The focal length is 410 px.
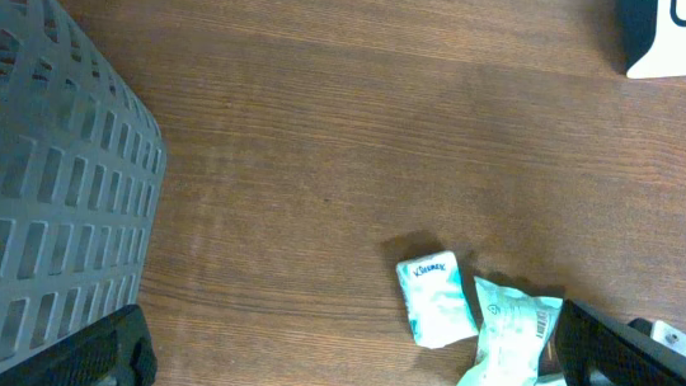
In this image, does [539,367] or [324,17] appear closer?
[539,367]

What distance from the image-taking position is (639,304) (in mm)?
386

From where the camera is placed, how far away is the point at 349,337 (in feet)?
1.251

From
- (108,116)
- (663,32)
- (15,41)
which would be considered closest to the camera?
(15,41)

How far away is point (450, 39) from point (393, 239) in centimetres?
21.7

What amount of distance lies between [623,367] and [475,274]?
0.334 m

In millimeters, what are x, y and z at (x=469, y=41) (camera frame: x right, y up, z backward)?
(133, 160, -424)

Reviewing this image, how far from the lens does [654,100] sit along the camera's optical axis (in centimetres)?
41.6

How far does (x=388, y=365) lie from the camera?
0.378 metres

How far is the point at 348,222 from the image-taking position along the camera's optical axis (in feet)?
1.302

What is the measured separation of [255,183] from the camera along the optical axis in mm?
402

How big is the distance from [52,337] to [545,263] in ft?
1.286

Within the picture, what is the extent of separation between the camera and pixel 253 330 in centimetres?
38.2

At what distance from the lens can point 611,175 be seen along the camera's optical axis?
15.92 inches

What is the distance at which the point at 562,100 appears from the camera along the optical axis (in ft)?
1.363

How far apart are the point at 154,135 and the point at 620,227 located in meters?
0.448

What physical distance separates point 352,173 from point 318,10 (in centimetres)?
17.8

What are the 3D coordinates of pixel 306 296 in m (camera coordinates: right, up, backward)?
(-0.033, -0.096, -0.387)

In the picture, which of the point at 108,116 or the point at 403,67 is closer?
the point at 108,116

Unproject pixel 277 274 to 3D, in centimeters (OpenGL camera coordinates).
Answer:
(-6.1, -7.6, -38.9)

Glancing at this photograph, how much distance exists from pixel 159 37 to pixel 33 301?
30.0cm

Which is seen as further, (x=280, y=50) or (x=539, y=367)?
(x=280, y=50)

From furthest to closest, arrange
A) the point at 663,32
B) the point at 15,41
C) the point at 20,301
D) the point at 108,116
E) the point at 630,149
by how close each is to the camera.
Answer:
the point at 630,149 → the point at 663,32 → the point at 108,116 → the point at 20,301 → the point at 15,41
